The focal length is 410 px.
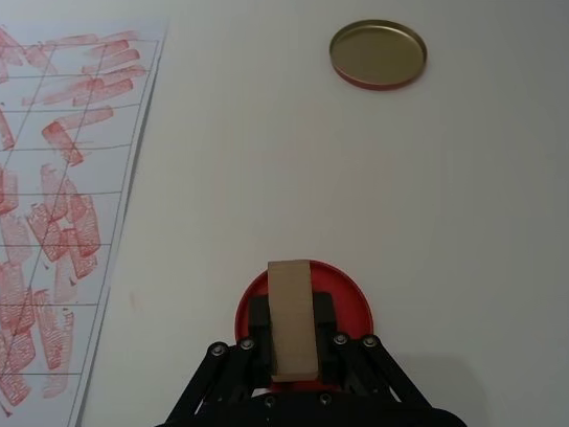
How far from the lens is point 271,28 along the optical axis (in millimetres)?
296

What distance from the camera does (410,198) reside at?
0.23m

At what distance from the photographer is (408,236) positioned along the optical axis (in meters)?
0.22

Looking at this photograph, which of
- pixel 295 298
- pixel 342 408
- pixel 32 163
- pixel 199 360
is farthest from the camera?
pixel 32 163

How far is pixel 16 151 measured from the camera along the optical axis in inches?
9.83

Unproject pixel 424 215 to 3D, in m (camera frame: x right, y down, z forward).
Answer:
(0.076, 0.001, 0.224)

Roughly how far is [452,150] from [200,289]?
16.5 cm

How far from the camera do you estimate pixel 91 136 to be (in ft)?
0.83

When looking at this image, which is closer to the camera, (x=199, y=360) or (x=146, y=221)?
(x=199, y=360)

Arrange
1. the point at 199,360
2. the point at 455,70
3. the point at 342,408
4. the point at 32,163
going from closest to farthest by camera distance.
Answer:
the point at 342,408
the point at 199,360
the point at 32,163
the point at 455,70

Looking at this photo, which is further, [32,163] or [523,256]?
[32,163]

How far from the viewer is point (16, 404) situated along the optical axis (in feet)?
0.60

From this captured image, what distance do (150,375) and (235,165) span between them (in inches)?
4.71

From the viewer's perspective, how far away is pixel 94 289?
209 mm

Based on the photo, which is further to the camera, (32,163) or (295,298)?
(32,163)

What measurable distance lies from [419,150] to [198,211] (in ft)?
0.44

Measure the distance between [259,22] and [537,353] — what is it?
268 mm

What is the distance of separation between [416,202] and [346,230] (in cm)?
4.3

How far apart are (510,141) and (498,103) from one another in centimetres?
3.1

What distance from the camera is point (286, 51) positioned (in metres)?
0.28

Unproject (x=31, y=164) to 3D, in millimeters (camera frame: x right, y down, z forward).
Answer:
(-153, -30, 245)

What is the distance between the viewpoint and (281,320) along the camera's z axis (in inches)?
6.26

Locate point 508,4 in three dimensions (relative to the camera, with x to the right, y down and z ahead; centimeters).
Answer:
(16.8, -15.6, 30.3)
